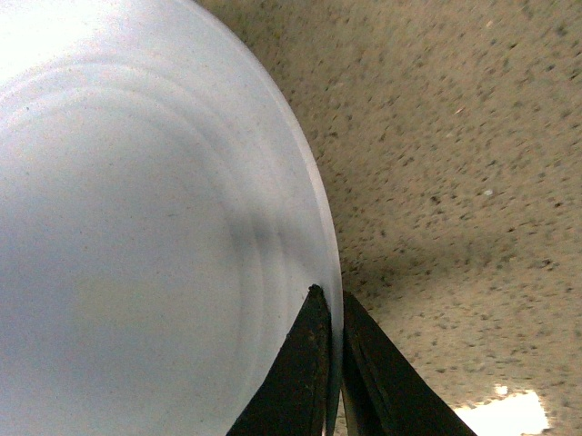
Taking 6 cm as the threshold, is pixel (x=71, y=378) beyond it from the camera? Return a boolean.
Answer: true
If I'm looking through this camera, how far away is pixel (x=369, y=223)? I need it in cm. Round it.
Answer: 15 cm
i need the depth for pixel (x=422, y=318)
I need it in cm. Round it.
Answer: 14 cm
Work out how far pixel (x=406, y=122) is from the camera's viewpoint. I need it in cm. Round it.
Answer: 15 cm
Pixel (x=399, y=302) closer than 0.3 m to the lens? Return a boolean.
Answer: true
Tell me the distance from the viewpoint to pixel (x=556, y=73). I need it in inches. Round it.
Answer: 6 in
